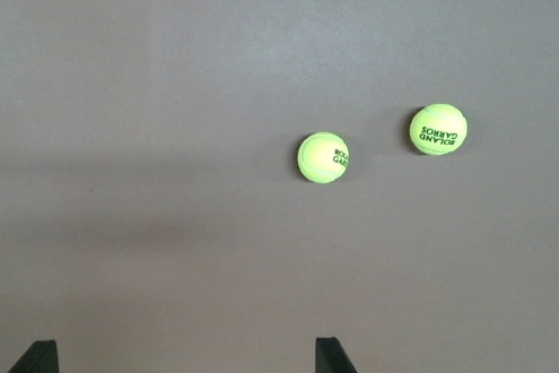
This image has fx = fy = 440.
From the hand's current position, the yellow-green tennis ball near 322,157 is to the right.
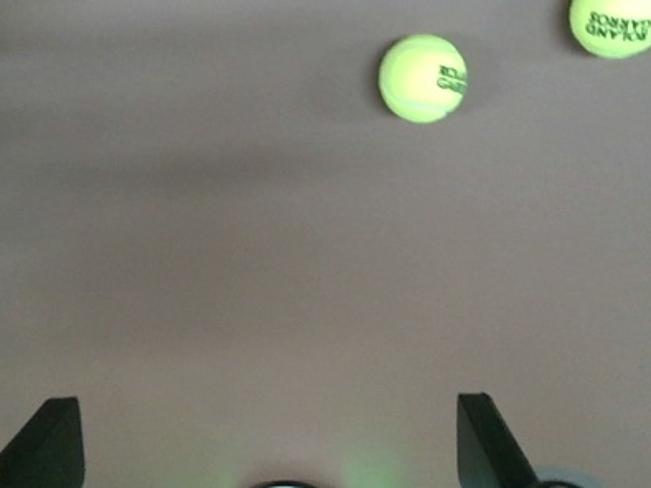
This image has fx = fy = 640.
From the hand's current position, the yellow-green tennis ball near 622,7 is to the right.
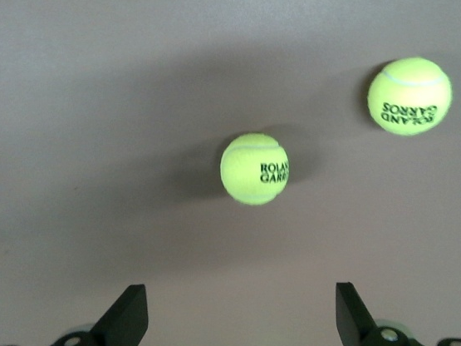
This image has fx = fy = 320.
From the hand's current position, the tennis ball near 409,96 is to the right.
